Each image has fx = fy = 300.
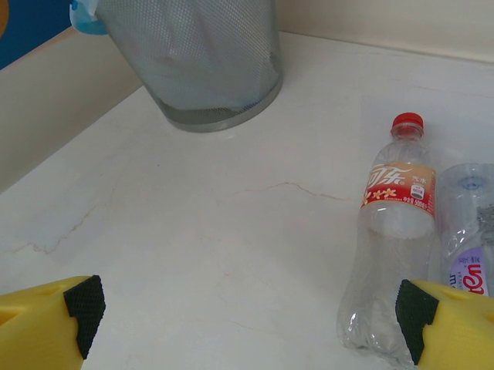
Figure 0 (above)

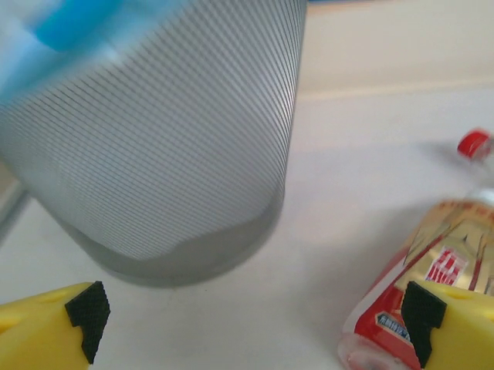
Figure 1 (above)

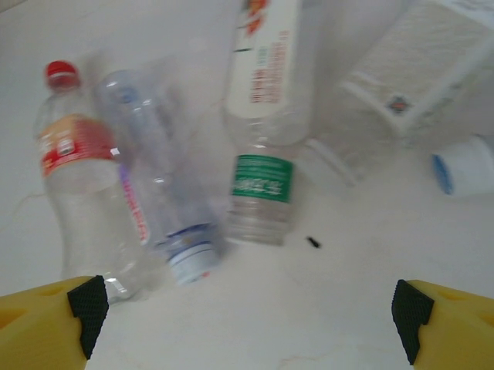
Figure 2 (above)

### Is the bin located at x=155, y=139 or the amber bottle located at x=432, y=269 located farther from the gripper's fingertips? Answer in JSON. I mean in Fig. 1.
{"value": "amber bottle"}

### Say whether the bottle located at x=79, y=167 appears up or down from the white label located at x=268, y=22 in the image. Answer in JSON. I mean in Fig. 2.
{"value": "down"}

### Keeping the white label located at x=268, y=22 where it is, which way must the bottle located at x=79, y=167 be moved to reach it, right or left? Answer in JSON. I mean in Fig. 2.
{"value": "right"}

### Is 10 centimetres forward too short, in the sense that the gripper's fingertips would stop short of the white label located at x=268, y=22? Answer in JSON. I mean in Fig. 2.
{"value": true}

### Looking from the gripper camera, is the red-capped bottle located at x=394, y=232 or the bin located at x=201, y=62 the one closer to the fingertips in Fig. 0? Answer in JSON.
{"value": "red-capped bottle"}

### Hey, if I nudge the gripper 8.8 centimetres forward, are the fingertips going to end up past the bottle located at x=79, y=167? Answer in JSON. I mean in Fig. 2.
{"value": false}

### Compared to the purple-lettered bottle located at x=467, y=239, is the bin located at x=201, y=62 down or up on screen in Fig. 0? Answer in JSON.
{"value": "up"}

